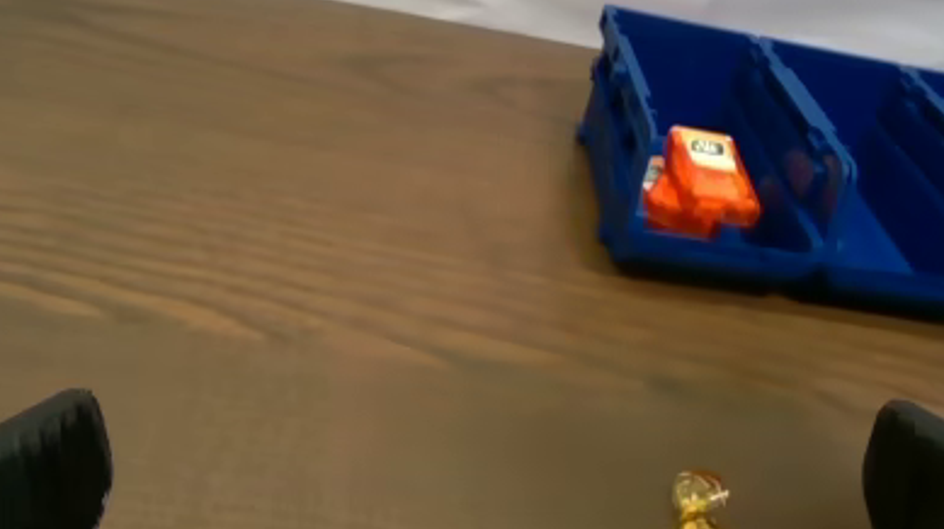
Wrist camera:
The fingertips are 16.3 cm off the table.
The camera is 24.3 cm above the table.
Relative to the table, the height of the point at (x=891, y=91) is 6.4 cm.
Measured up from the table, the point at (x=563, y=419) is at 0.0 cm.
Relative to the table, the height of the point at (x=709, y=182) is 4.3 cm.
